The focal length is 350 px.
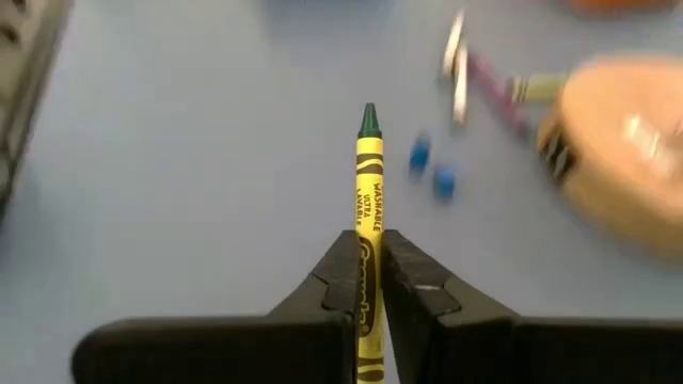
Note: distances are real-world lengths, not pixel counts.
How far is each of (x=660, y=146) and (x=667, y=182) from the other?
2.7cm

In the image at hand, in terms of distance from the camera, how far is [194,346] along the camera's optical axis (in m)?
0.035

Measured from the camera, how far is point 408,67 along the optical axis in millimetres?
281

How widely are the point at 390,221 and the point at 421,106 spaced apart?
0.102 m

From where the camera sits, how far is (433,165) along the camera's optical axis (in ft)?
0.728

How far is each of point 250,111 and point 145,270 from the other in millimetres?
126

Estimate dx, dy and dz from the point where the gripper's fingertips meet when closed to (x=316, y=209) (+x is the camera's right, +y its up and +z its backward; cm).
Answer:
(-2.4, 0.7, -9.3)

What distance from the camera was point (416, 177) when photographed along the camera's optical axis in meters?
0.216

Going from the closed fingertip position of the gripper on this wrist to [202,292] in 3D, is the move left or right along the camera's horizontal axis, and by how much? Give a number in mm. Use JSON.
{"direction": "left", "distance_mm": 79}

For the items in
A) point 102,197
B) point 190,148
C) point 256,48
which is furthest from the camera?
point 256,48

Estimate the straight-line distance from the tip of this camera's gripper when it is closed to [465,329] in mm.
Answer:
57

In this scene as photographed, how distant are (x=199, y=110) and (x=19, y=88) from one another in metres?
0.140

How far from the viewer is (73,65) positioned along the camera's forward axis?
0.279m

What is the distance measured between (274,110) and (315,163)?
2.30 inches

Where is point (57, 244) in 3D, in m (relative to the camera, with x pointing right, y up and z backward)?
(-0.153, -0.030, -0.187)

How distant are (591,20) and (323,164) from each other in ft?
1.009

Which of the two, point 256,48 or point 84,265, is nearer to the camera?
point 84,265

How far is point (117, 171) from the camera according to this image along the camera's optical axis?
216mm

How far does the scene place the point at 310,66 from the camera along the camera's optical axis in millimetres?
280

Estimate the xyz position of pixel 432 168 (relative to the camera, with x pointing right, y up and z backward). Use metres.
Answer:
(0.059, 0.014, -0.221)

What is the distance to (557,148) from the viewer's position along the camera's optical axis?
0.208 meters

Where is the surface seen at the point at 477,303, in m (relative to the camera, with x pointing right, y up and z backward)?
(0.025, -0.021, -0.063)

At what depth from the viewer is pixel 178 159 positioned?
222mm

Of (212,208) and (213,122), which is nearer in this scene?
(212,208)

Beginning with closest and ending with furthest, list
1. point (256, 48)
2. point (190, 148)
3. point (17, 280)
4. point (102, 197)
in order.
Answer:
point (17, 280), point (102, 197), point (190, 148), point (256, 48)

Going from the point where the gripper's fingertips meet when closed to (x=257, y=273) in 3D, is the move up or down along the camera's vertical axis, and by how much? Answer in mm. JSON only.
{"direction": "down", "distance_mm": 24}
